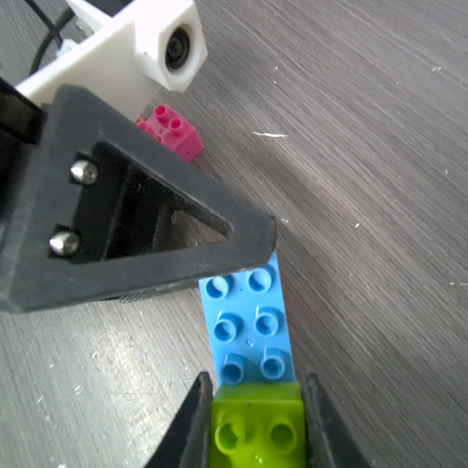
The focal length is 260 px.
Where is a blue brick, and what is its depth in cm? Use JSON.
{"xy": [241, 298], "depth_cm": 10.5}
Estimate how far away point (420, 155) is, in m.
0.162
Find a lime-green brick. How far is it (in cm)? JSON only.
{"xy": [257, 434], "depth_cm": 8.0}
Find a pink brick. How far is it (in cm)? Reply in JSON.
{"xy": [166, 125], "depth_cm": 16.9}
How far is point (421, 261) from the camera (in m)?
0.142
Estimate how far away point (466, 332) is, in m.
0.129
